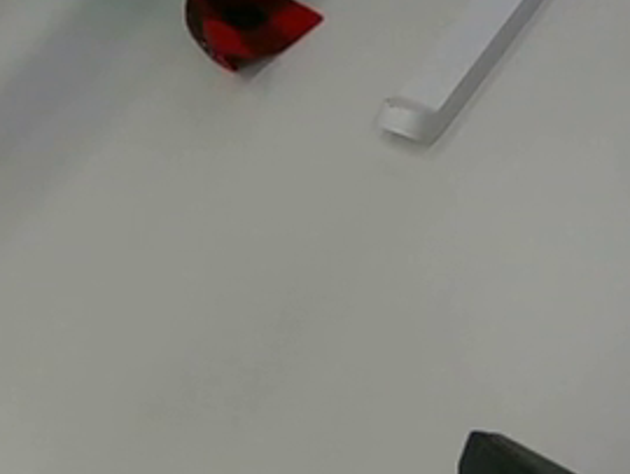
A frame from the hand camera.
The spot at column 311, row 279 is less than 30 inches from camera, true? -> Yep
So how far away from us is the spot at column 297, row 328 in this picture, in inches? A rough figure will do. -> Around 19 inches
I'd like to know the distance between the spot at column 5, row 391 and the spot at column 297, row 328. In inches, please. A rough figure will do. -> Around 7 inches
